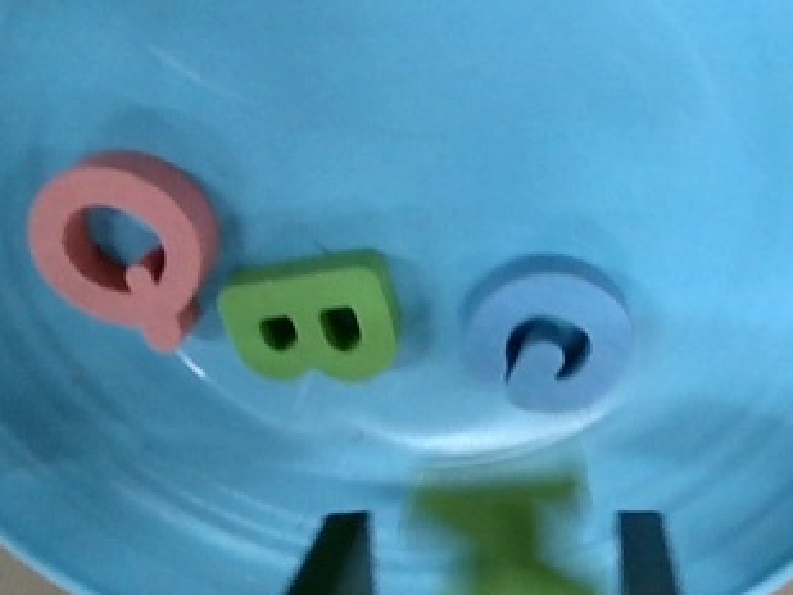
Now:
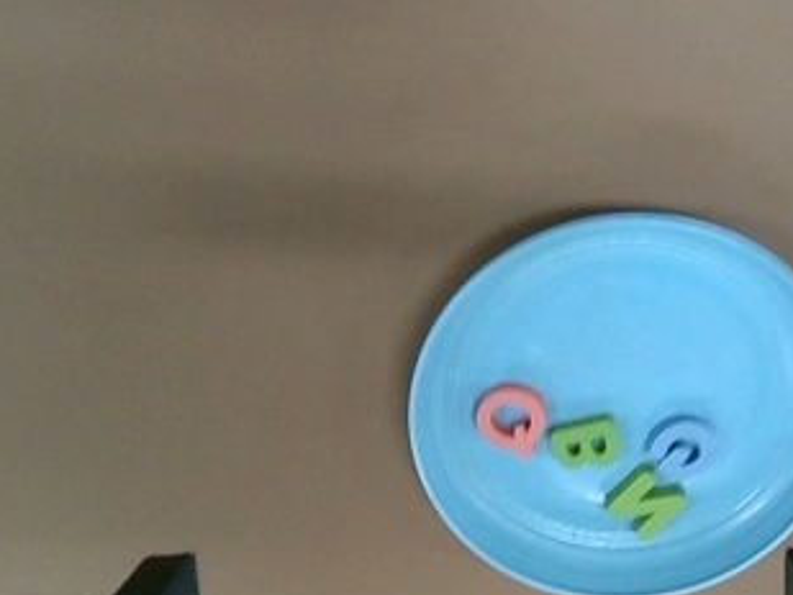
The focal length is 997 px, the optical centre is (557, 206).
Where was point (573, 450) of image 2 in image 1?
[278, 333]
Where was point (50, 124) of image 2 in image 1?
out of view
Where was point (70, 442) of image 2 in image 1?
out of view
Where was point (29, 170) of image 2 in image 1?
out of view
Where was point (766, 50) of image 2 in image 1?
out of view
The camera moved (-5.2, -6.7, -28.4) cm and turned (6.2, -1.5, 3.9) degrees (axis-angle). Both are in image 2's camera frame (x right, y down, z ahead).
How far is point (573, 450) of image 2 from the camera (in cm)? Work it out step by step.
In image 1: (278, 333)
Lens distortion: small
Without the rotation = (278, 333) rotated by (-6.2, 1.5, -3.9) degrees = (314, 462)
Parallax in x = 314 - 573 = -259 px
Pixels from centre = 314 - 557 = -243 px
Depth = (focal length * move right - pixels from centre * move ahead) / parallax = (997 * (-5.2) - (-243) * (-28.4)) / (-259) = (-5184.4 - 6901.2) / (-259) = -12085.6 / (-259) = 46.7 cm
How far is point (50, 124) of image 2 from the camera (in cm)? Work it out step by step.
In image 1: out of view, so can't triangulate
Estimated depth ~ 42.1 cm
